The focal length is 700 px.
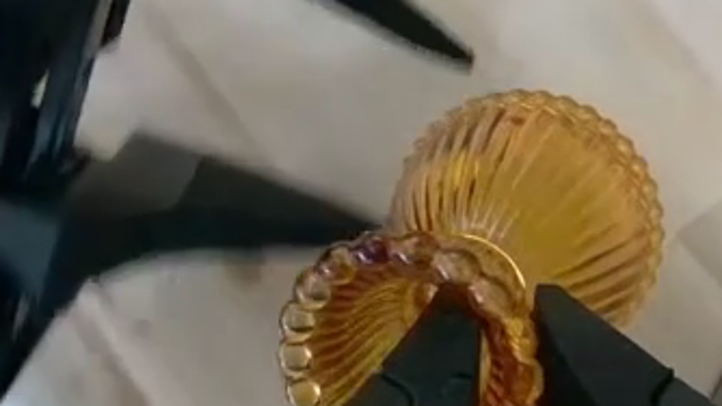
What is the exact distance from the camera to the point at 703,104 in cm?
19.5

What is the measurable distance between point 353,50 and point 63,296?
0.124 m

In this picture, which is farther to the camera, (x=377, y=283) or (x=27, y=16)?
(x=27, y=16)

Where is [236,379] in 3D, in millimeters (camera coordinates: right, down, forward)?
(-43, 63, 254)

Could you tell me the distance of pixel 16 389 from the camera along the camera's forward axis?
0.292 m

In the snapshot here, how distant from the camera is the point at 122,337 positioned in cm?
27.3

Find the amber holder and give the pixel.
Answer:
(489, 238)

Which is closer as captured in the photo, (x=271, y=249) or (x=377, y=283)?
(x=377, y=283)

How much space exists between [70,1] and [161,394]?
6.52 inches

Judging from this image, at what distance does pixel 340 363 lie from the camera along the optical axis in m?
0.107

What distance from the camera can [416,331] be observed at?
0.088 m

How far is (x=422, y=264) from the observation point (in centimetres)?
10.2

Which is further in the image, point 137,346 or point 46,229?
point 137,346

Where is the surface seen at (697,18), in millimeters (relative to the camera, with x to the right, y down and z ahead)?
(99, -54, 196)

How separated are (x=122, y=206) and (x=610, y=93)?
140mm

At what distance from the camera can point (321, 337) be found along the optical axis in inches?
4.22

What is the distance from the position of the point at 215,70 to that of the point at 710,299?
0.601ft

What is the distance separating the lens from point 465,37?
0.223 m
